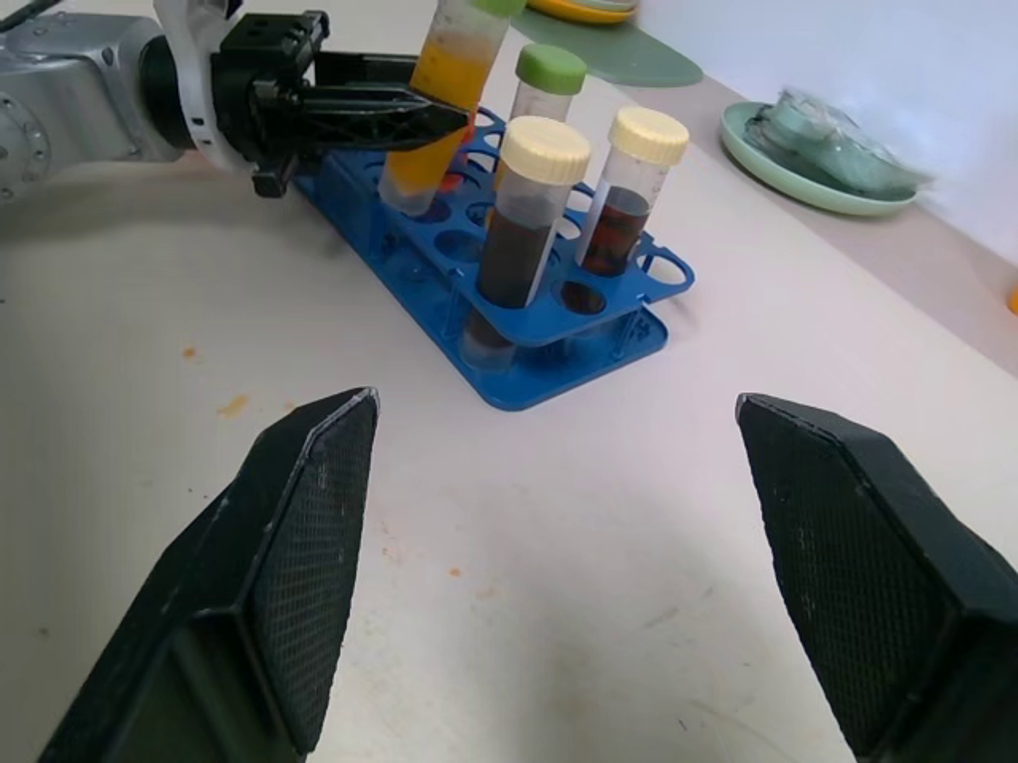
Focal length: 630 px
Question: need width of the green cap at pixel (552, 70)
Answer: 33 millimeters

